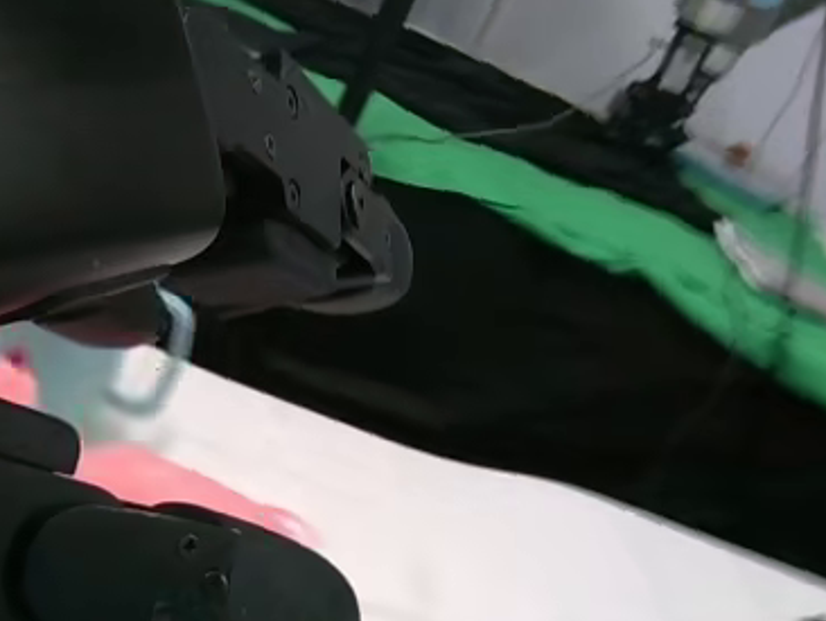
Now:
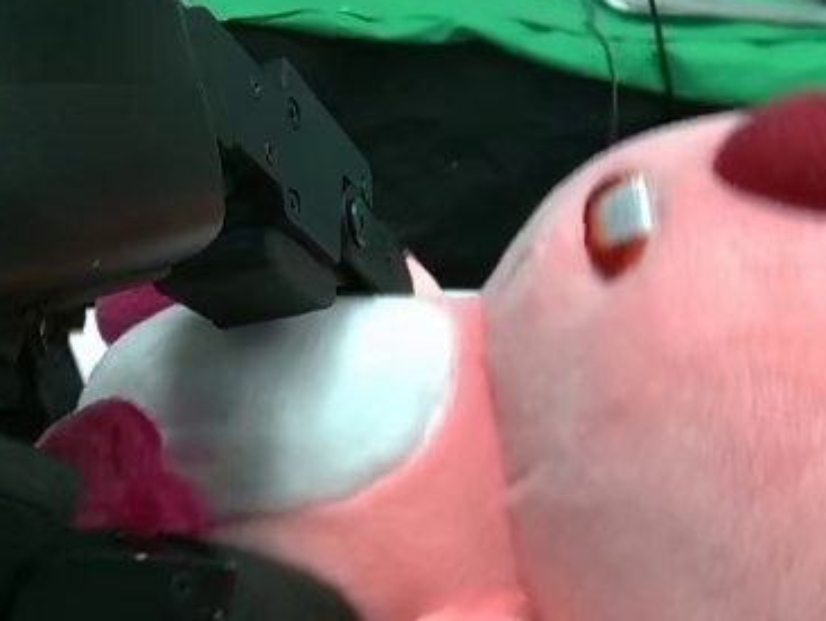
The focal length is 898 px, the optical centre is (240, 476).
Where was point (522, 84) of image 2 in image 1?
[663, 327]
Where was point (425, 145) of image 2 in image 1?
[569, 344]
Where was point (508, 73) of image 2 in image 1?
[656, 314]
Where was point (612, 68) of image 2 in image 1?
[734, 341]
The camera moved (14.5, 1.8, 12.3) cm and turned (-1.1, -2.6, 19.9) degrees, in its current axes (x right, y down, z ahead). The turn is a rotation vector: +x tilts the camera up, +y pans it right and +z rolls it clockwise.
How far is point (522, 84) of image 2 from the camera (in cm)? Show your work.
Same point in image 1: (663, 327)
Lens distortion: small
With the camera's turn undone = (663, 327) rotated by (1.1, 2.6, -19.9) degrees = (634, 160)
Shift in x = 634 - 522 = 112 px
Pixels from centre = 634 - 240 = 394 px
Depth = (focal length × move right - pixels from centre × move ahead) / shift = (898 × 14.5 - 394 × 12.3) / 112 = (13021 - 4846.2) / 112 = 8174.8 / 112 = 73.0 cm
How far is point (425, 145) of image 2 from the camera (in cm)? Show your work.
Same point in image 1: (569, 344)
Lens distortion: small
With the camera's turn undone = (569, 344) rotated by (1.1, 2.6, -19.9) degrees = (547, 211)
Shift in x = 547 - 425 = 122 px
Pixels from centre = 547 - 240 = 307 px
Depth = (focal length × move right - pixels from centre × move ahead) / shift = (898 × 14.5 - 307 × 12.3) / 122 = (13021 - 3776.1) / 122 = 9244.9 / 122 = 75.8 cm
